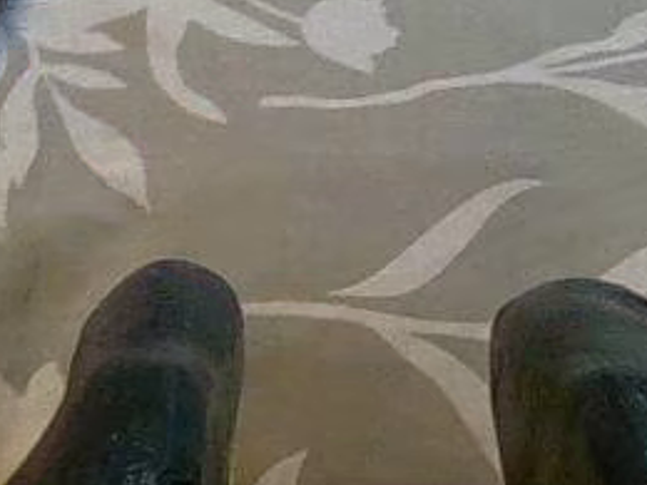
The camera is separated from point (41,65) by 27.8 centimeters.
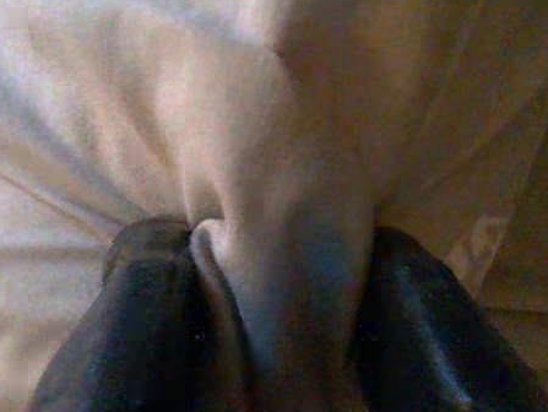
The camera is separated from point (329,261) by 7.3 centimeters.
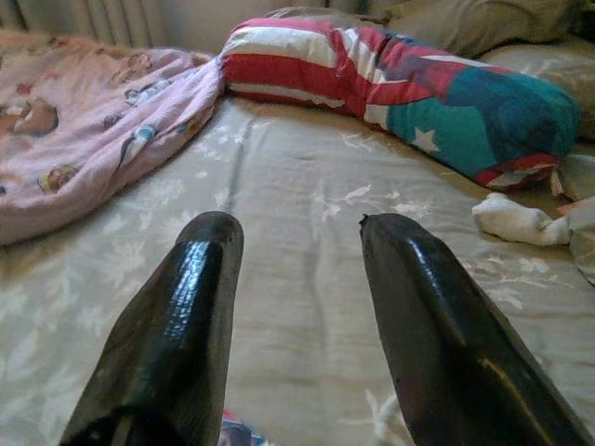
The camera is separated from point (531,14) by 78.3 centimeters.
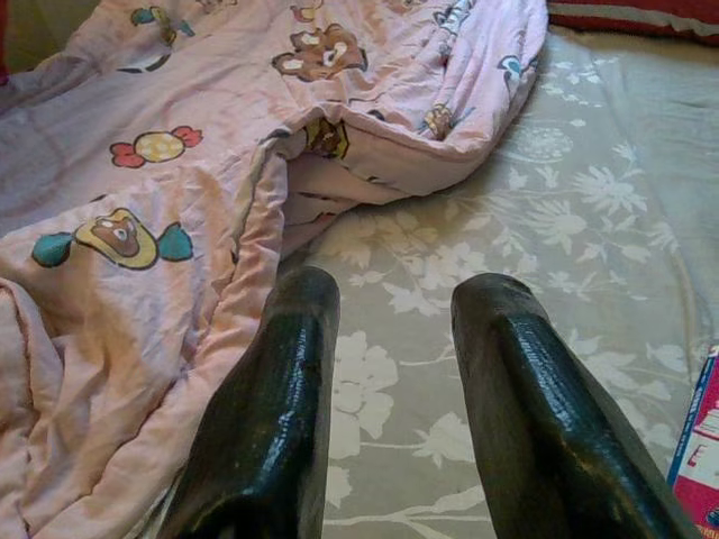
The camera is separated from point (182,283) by 36.8 centimeters.
